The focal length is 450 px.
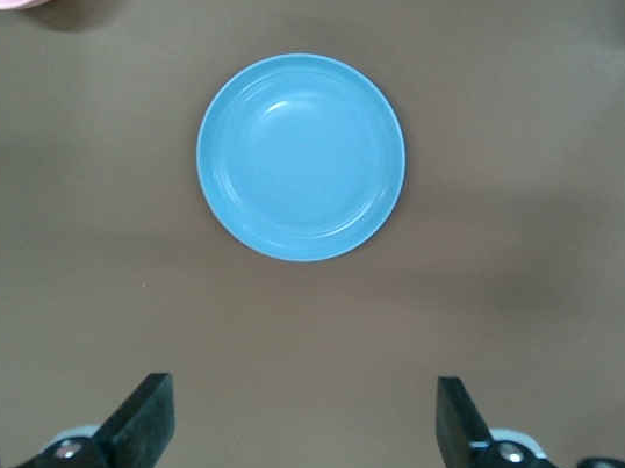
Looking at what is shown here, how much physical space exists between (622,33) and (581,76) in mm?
50

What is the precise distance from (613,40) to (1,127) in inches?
23.80

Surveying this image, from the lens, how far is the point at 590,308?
1.558 feet

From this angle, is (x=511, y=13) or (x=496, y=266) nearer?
(x=511, y=13)

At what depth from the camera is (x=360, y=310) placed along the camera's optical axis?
497mm

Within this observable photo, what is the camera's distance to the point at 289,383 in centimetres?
53.1

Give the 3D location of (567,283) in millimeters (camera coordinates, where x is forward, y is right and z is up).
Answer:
(468, 275, -54)

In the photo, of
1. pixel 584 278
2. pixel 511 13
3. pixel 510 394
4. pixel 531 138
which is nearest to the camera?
pixel 511 13

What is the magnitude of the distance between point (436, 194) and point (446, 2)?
18.0 cm

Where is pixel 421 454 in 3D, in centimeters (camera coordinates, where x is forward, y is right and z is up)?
(54.7, 13.3, -27.1)

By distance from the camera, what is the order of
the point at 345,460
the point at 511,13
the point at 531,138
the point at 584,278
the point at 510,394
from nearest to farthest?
1. the point at 511,13
2. the point at 531,138
3. the point at 584,278
4. the point at 510,394
5. the point at 345,460

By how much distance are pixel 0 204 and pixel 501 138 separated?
525 mm

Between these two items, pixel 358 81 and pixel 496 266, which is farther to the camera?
pixel 496 266

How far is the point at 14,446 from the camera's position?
0.59 m

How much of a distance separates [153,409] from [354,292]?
14.37 inches

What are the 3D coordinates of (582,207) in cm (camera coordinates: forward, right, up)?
(44.3, 27.8, 2.7)

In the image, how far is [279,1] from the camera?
412mm

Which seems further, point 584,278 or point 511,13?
point 584,278

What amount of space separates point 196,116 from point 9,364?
0.38m

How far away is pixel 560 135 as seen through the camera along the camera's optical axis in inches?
16.73

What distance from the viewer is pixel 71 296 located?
1.704 feet

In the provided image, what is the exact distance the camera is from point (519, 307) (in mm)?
481

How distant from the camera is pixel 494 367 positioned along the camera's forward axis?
50.5cm
